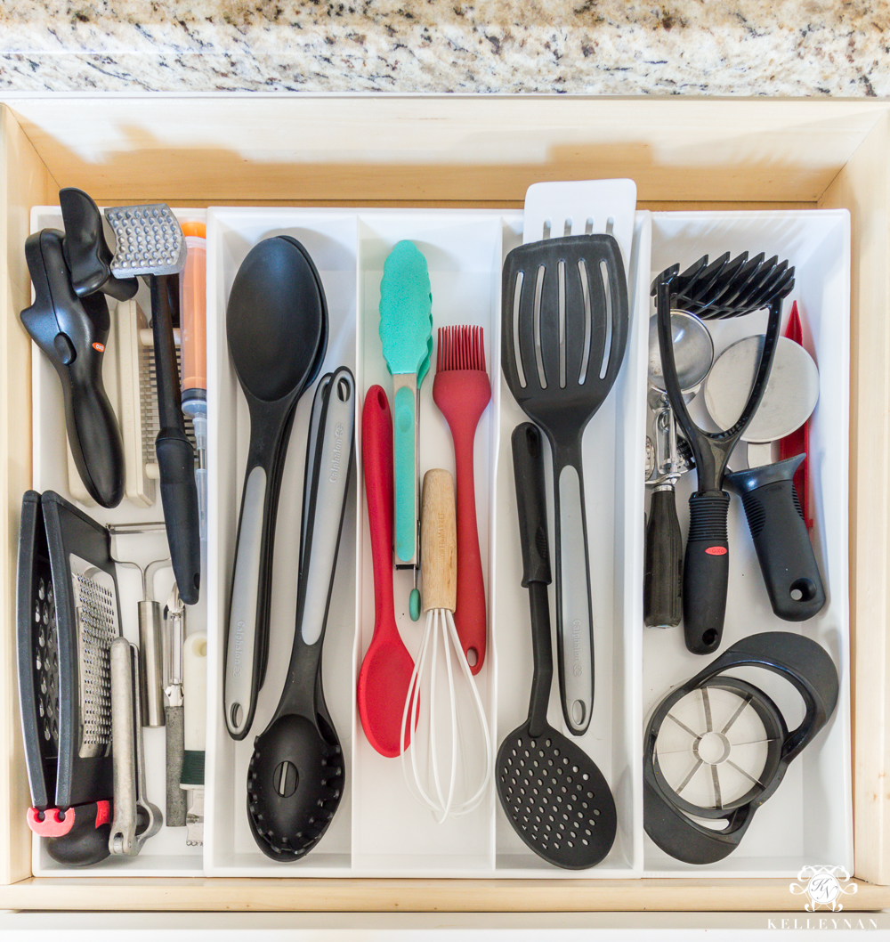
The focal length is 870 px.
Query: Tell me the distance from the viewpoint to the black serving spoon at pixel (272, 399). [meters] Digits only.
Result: 0.590
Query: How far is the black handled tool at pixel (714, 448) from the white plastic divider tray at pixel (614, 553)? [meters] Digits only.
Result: 0.098
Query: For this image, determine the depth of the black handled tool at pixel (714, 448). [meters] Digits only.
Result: 0.578
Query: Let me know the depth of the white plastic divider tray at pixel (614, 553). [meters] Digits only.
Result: 0.602
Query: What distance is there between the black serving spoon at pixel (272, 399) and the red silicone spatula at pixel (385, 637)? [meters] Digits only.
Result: 0.177
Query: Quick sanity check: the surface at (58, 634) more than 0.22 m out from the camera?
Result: yes
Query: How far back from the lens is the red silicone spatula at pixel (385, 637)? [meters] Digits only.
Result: 0.573
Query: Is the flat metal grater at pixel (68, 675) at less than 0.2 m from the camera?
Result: no
